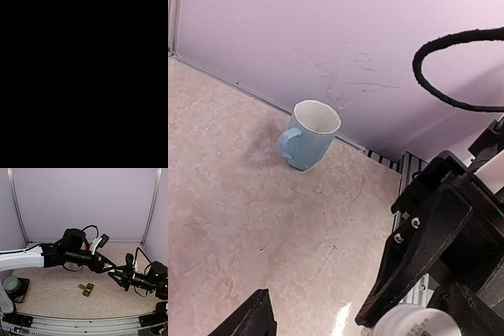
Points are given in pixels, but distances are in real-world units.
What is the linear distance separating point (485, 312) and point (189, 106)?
57.8cm

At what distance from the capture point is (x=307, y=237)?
16.33 inches

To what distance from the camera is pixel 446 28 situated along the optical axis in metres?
0.435

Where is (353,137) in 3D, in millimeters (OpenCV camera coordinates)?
(45, -78, 677)

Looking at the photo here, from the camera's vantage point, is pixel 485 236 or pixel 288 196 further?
pixel 288 196

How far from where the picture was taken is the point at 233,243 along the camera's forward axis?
1.185ft

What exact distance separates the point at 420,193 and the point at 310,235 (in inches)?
11.61

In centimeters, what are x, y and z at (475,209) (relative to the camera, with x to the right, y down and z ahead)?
(7.2, 2.2, 12.3)

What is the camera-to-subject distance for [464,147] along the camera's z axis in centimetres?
59.9

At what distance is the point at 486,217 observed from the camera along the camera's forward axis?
0.121 metres

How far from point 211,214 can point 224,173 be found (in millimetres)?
82

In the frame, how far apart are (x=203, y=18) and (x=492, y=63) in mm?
694

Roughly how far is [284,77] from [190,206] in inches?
15.21

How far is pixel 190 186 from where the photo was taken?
0.388m

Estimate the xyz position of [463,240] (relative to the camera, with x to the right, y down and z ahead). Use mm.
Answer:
(72, 42, 135)

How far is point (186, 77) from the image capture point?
21.28 inches

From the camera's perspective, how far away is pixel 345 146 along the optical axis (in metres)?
0.586

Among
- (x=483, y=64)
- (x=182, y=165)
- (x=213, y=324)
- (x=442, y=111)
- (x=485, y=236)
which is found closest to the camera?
(x=485, y=236)

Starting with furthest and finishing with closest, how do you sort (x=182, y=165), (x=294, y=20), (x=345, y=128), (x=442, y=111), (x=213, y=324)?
(x=345, y=128), (x=442, y=111), (x=294, y=20), (x=182, y=165), (x=213, y=324)

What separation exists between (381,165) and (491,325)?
54.0 centimetres

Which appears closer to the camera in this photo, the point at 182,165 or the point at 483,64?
the point at 182,165

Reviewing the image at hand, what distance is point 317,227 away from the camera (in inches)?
17.06
